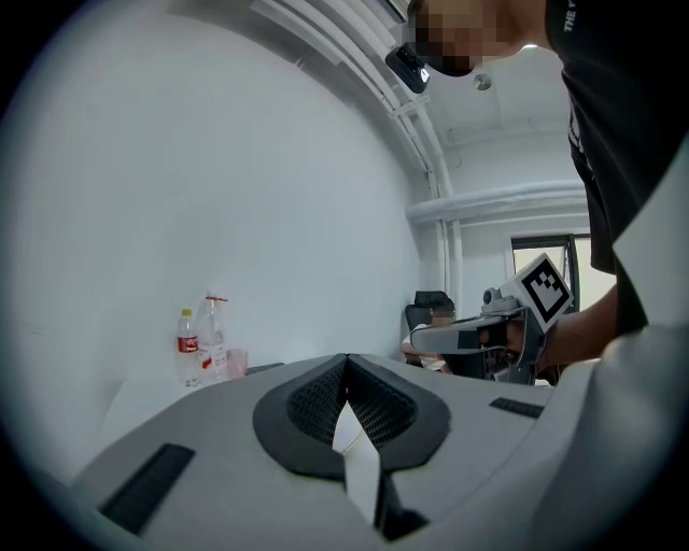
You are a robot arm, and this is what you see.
In this image, the depth of the point at (x=397, y=139) is roughly 1.881 m.
Of the point at (x=303, y=278) and the point at (x=254, y=314), the camera is closer to the point at (x=254, y=314).
The depth of the point at (x=467, y=231) is 1.704 m.
The z-distance from the camera to the point at (x=224, y=155) is 0.451 m.
